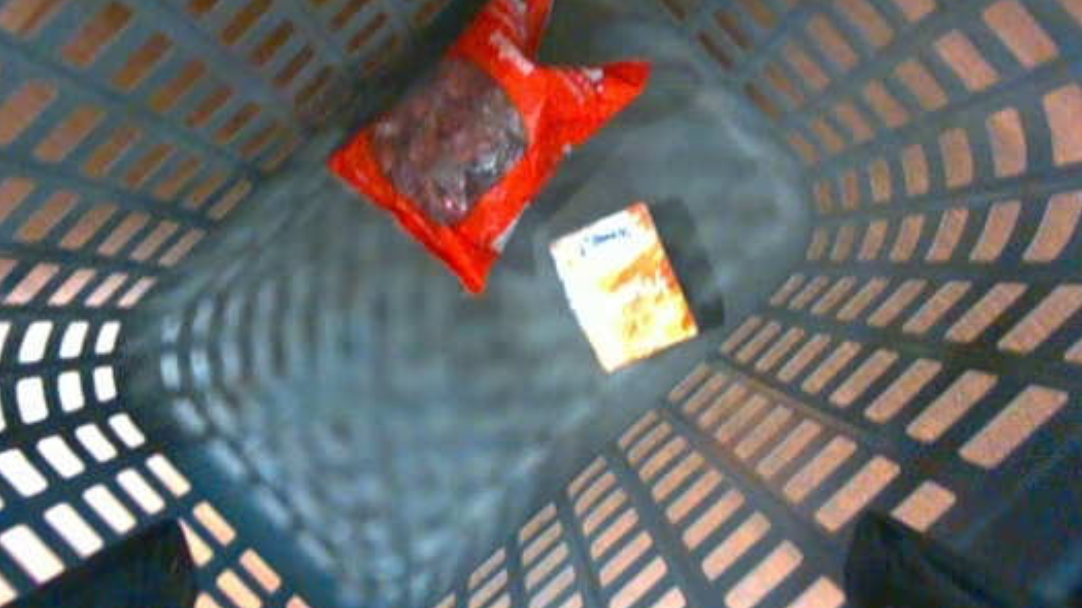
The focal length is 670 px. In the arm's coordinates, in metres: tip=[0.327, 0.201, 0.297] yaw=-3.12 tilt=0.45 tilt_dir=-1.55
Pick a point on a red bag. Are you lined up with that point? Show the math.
Red bag: pixel (452, 161)
Where the gripper would land: (525, 374)
Error right in the image ≈ -0.036 m
Error up in the image ≈ 0.106 m
Image right, in the arm's axes = (cos(yaw), sin(yaw)) = (cos(-3.12), sin(-3.12)) = (-1.000, -0.022)
Image up, in the arm's axes = (-sin(yaw), cos(yaw)) = (0.022, -1.000)
Move = error right * image right + error up * image up = -0.036 * (-1.000, -0.022) + 0.106 * (0.022, -1.000) = (0.038, -0.105) m
Goal = tip + move = (0.327, 0.201) + (0.038, -0.105) = (0.365, 0.096) m
Distance to move = sqrt(0.038^2 + (-0.105)^2) = 0.112 m
Lined up (within 0.02 m)? 0.112 >= 0.02, so no
